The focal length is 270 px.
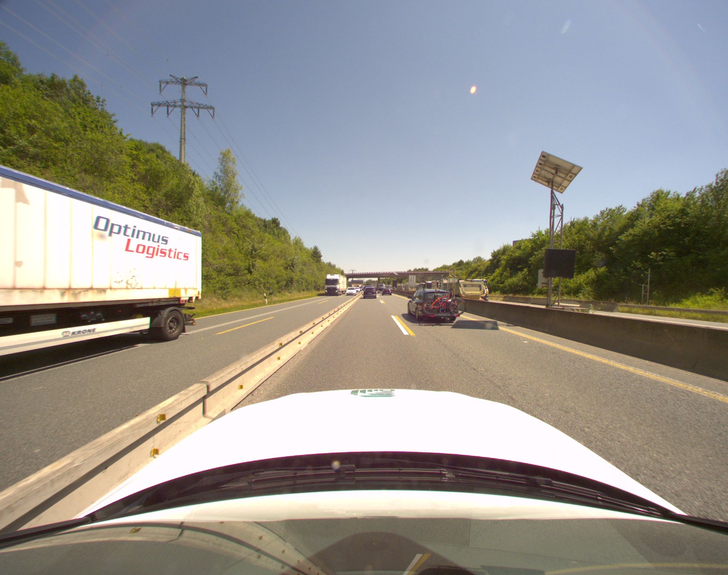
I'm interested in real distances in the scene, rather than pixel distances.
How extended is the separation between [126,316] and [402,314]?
11.6m

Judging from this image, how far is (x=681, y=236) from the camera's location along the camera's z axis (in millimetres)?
28710

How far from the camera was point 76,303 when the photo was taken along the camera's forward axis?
540cm

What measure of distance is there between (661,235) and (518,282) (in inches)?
842

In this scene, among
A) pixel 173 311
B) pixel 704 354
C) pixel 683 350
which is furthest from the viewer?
pixel 173 311

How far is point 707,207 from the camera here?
25233 millimetres

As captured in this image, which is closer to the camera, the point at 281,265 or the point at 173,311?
the point at 173,311

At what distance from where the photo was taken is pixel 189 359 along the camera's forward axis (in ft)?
19.3

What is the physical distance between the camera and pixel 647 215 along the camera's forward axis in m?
30.1

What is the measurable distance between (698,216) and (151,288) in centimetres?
4193

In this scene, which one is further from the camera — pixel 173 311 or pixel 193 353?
pixel 173 311

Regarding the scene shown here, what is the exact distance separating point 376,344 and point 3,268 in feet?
22.7

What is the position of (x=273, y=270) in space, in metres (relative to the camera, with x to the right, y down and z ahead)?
(-12.44, -1.93, 35.57)

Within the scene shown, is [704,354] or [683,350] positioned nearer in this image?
[704,354]

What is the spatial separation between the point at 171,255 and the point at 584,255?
5420cm

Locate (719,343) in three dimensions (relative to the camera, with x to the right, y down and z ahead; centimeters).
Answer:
(608, 99, 473)

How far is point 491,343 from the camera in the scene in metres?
7.25

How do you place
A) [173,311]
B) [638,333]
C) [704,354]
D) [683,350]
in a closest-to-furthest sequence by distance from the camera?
[704,354] → [683,350] → [638,333] → [173,311]

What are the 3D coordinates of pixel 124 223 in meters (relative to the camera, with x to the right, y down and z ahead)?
(-5.71, -1.45, 6.34)

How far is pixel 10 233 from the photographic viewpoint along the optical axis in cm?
435

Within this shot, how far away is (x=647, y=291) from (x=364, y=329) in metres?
34.0

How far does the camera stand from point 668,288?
28.1 m

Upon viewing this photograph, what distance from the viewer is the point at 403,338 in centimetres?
804
